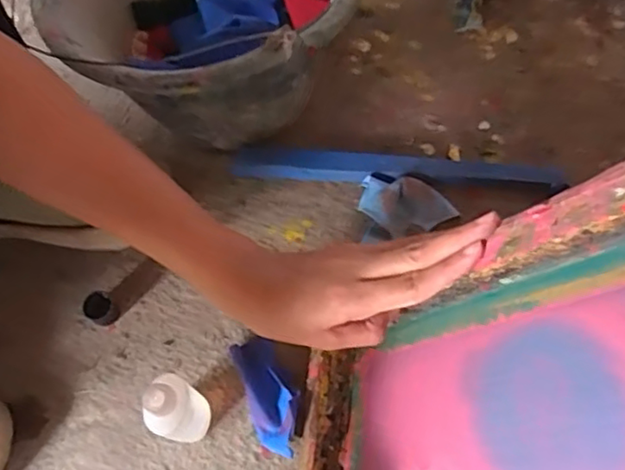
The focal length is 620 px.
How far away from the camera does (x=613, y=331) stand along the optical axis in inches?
10.75

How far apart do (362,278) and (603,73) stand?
0.40m

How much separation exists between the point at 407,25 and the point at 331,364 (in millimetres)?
360

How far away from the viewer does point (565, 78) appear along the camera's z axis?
606 millimetres

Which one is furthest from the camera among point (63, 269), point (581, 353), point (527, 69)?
point (527, 69)

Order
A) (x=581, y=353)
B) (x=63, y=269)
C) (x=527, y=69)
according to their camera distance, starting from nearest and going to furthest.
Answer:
(x=581, y=353)
(x=63, y=269)
(x=527, y=69)

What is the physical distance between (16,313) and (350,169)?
0.31 metres

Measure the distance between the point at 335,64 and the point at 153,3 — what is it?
0.598ft

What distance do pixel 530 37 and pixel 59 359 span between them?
53.2cm

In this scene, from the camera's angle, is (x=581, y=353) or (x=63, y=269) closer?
(x=581, y=353)

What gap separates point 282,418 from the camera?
47.7cm

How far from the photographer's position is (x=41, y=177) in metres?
0.35

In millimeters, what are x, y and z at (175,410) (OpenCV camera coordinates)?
(-89, 114, 405)

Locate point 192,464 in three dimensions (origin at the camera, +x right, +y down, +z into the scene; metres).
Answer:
(-0.092, 0.174, 0.475)

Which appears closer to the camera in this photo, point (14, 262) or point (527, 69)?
point (14, 262)

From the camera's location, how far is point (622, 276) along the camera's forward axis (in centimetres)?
27.5

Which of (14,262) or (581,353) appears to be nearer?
(581,353)

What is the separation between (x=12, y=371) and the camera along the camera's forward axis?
0.51 meters

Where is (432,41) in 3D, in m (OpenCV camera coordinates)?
(0.120, -0.193, 0.626)

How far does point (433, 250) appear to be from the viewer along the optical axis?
337mm

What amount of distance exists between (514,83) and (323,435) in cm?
38.0

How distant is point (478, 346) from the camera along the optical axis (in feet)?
1.16

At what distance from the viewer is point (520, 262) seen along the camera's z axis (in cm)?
30.5
